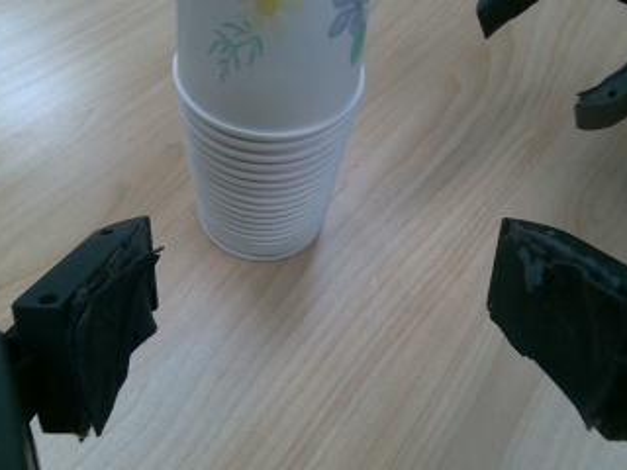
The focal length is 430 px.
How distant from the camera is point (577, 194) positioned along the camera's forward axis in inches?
10.88

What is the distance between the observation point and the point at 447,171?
273 mm

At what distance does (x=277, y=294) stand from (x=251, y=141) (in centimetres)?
9.3

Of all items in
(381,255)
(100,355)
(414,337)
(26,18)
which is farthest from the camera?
(26,18)

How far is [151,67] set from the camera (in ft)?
0.944

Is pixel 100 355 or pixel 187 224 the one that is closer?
pixel 100 355

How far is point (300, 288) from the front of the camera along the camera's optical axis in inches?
8.64

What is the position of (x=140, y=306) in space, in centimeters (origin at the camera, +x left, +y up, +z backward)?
(3.6, -1.5, -8.6)

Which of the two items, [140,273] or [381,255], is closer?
[140,273]

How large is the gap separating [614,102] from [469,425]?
14.6 cm

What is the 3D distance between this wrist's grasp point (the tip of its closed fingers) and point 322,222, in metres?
0.125

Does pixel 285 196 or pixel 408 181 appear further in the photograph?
pixel 408 181

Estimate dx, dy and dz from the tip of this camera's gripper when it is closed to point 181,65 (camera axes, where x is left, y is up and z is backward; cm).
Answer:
(4.6, 6.0, -3.1)

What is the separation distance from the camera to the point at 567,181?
28.1 cm

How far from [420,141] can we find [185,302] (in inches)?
7.05

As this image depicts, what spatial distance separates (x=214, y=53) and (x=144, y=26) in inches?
9.13

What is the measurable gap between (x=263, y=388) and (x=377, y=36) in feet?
0.906

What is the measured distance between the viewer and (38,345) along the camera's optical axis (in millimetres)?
63

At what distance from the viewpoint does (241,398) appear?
188mm

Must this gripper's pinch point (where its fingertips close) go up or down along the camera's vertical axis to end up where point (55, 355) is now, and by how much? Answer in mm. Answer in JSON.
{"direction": "down", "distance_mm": 17}

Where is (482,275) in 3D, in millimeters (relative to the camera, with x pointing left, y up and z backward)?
(-91, -22, -238)

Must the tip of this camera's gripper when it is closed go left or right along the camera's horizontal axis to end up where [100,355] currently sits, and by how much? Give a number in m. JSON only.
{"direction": "left", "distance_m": 0.038}

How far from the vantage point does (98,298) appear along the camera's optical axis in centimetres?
7.0

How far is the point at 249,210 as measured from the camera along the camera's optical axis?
18.5 centimetres

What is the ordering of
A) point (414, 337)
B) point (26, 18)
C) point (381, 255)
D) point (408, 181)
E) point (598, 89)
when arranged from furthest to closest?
point (26, 18) > point (408, 181) > point (381, 255) > point (414, 337) > point (598, 89)

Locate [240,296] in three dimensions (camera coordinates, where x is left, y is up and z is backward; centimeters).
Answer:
(3.7, -3.1, -21.3)

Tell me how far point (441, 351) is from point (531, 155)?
155 millimetres
